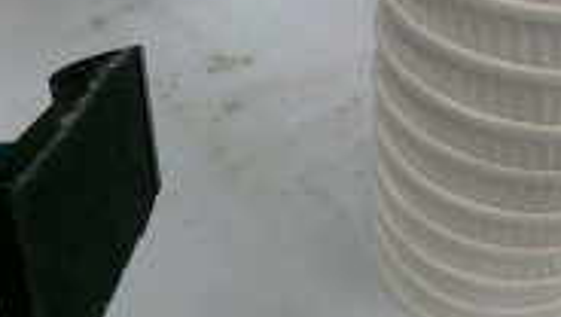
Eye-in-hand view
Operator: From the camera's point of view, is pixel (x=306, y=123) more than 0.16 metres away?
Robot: Yes
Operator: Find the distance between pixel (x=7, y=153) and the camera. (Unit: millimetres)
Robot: About 80 millimetres
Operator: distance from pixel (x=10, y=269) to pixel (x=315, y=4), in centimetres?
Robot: About 28 centimetres
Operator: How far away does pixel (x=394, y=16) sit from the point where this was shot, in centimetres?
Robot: About 15 centimetres
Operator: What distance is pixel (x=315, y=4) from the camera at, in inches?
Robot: About 13 inches
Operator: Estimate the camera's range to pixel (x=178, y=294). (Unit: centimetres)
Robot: About 22 centimetres
